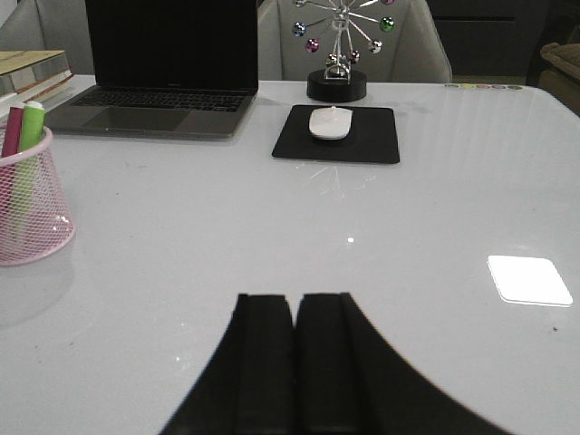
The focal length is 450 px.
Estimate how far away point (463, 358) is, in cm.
30.6
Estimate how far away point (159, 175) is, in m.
0.536
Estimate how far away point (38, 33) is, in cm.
113.2
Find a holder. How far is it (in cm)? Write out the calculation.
Position in the image: (32, 208)
Edge pixels: (37, 145), (37, 259)
Size in the image = 259 − 145 = 114 px
Physical size ≈ 10.4 cm
Distance = focal length × physical size / size in the image = 450 × 10.4 / 114 = 41.1 cm
